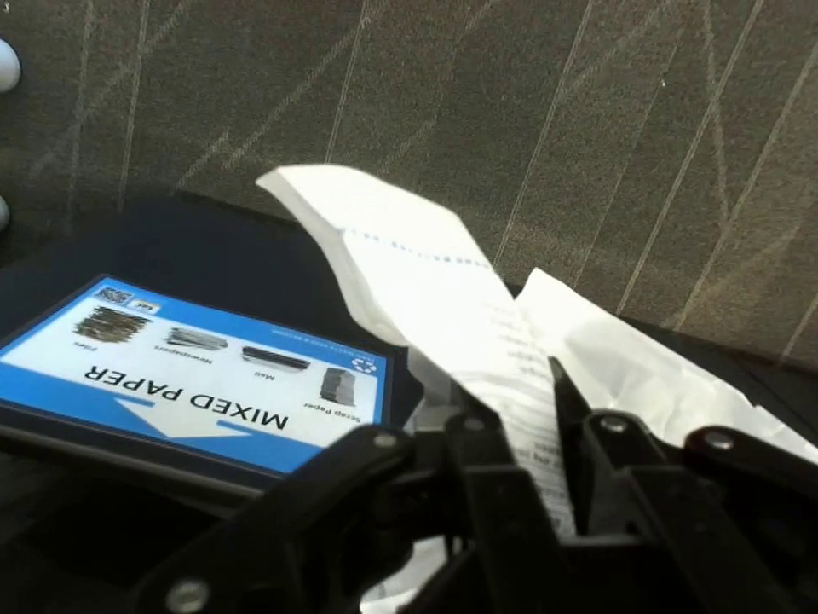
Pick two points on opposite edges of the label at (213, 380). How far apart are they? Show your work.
Real size ≈ 27.3 cm
Edge pixels: (26, 332), (375, 422)
Size in the image = √((375 - 26)² + (422 - 332)²) = 360 px
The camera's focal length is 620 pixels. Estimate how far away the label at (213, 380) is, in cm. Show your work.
Depth = focal length · real size / size in the image = 620 · 27.3 / 360 = 47.0 cm
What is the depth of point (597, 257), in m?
1.024
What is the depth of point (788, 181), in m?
0.972
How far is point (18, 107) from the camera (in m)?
0.967
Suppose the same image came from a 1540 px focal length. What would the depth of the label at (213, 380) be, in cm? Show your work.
Depth = focal length · real size / size in the image = 1540 · 27.3 / 360 = 116.8 cm
